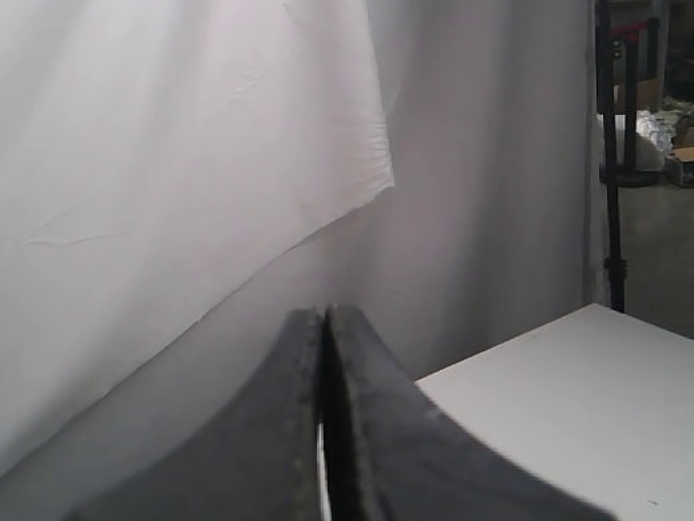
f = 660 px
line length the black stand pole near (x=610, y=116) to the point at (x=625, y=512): 640 millimeters
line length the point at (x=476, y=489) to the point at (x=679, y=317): 2314 millimeters
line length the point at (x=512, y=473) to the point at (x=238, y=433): 30 millimeters
